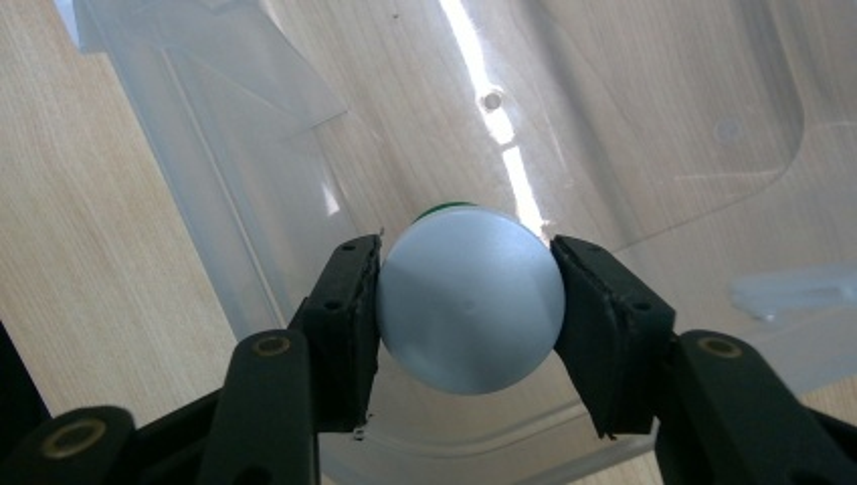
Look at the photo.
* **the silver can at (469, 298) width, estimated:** 3.7 cm
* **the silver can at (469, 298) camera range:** 8.4 cm
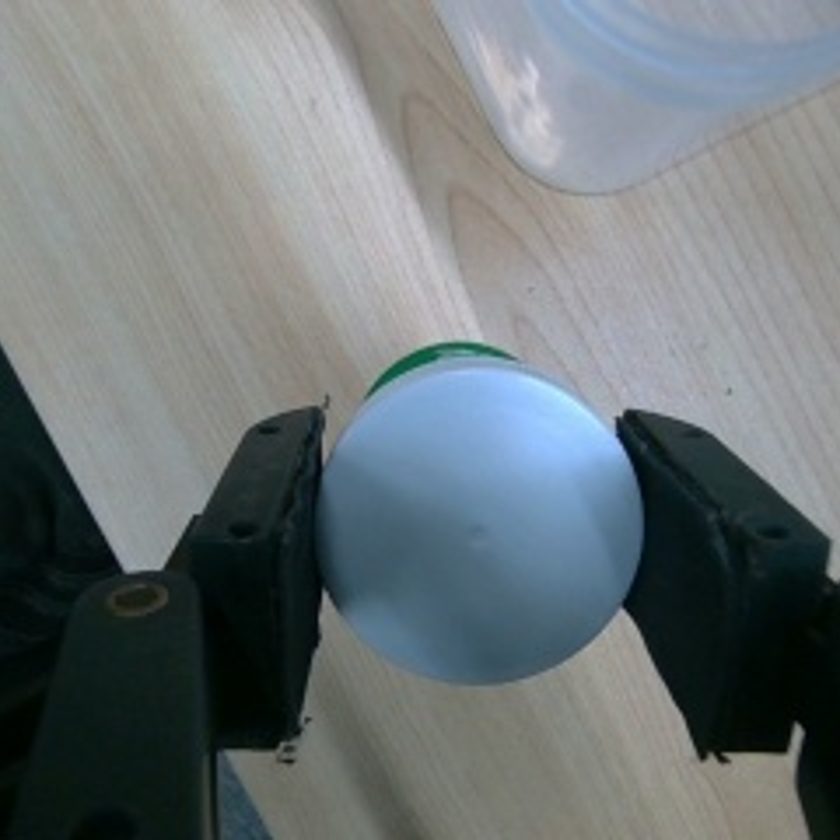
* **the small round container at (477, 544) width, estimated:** 3.7 cm
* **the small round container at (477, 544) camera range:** 8.5 cm
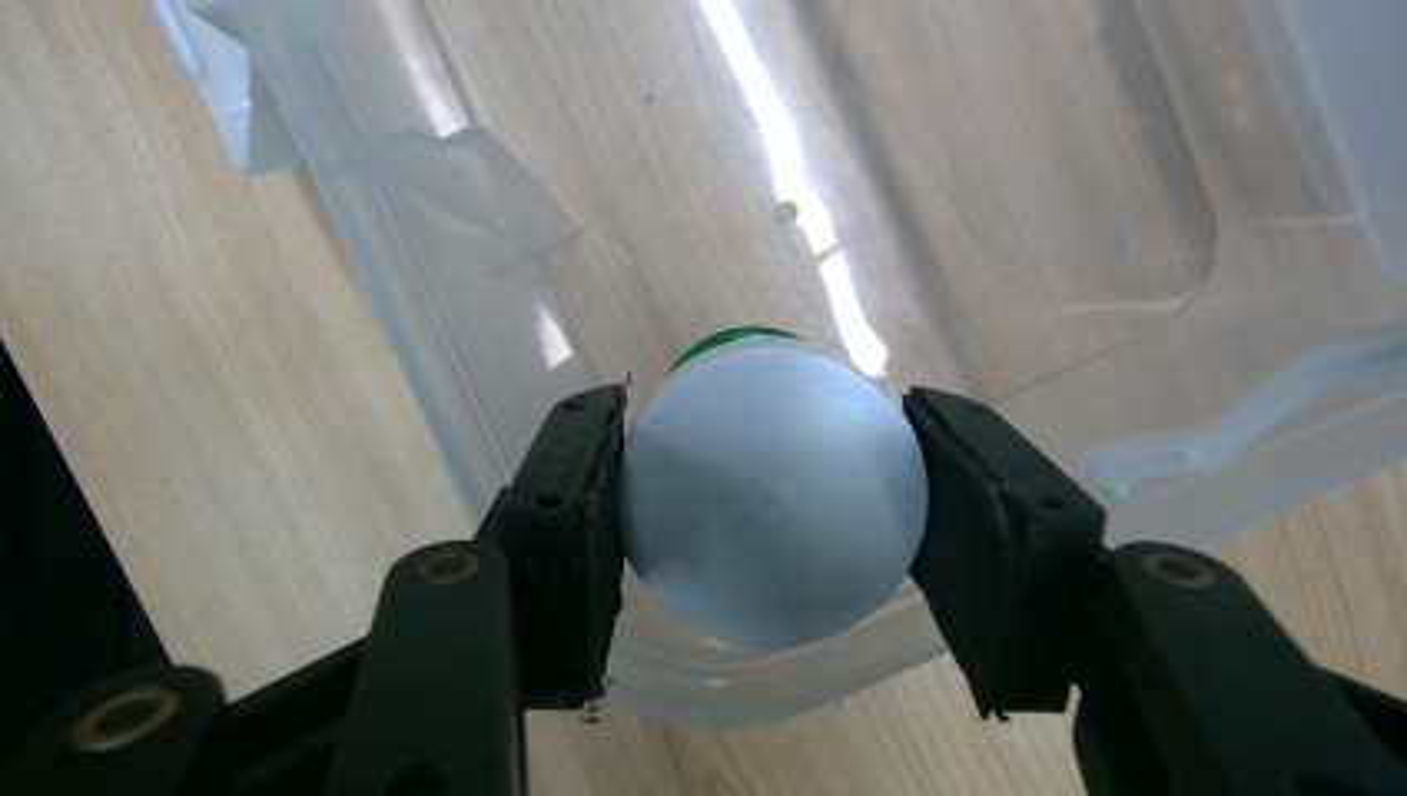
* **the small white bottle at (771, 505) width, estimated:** 3.7 cm
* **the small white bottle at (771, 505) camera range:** 8.5 cm
